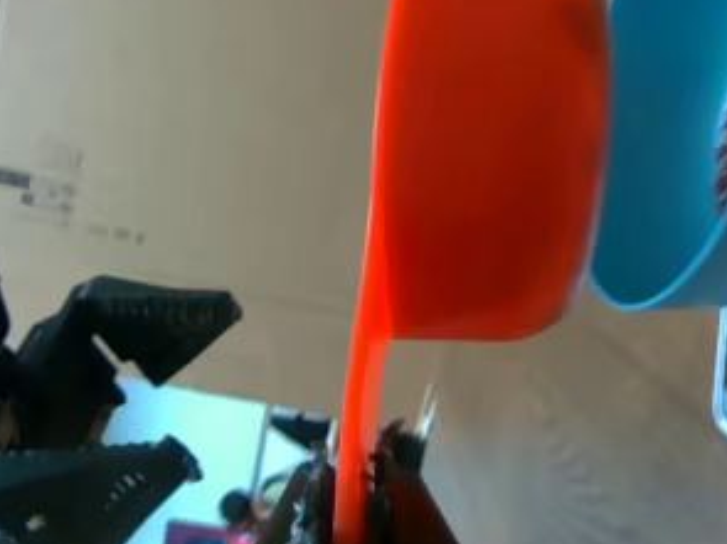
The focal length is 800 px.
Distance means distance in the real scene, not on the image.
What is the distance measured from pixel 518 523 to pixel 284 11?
69.8cm

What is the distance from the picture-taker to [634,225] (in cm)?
35.0

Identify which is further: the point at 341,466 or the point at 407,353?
the point at 407,353

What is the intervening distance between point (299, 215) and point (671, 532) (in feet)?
2.488

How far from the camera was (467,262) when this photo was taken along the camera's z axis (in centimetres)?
9.4

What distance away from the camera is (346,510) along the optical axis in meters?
0.079

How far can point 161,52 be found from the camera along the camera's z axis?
1050 millimetres

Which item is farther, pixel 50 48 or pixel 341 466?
pixel 50 48

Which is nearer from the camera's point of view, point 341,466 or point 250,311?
point 341,466

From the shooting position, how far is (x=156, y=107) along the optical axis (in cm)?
107.1

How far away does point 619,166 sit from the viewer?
0.364 m

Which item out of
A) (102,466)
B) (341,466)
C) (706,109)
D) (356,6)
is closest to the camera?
(341,466)

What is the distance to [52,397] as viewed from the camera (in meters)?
0.381

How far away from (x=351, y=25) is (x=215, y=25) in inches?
7.06

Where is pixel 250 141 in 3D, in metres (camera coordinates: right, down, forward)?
(-0.154, -0.179, 1.087)

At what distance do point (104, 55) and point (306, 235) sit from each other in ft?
1.188

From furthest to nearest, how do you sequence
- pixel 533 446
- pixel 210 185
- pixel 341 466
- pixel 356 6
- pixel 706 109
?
pixel 210 185 → pixel 356 6 → pixel 533 446 → pixel 706 109 → pixel 341 466

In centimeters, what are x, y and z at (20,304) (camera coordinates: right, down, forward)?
(-48.1, 4.3, 113.8)

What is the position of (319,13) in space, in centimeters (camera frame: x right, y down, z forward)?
(-5.8, -34.3, 103.9)

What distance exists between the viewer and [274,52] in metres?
1.053

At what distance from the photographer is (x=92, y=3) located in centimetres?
103.1

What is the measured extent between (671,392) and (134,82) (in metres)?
0.837
